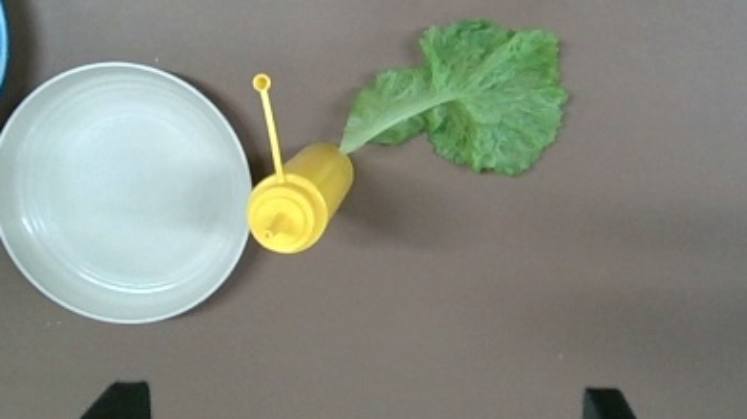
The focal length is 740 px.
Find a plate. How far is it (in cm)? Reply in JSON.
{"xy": [119, 176], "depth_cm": 56.5}
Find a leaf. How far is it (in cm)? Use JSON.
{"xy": [486, 96], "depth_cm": 54.0}
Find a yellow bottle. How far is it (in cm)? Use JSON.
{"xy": [292, 204], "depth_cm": 41.8}
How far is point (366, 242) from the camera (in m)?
0.576
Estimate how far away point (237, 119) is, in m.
0.565
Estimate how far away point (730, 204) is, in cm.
56.7
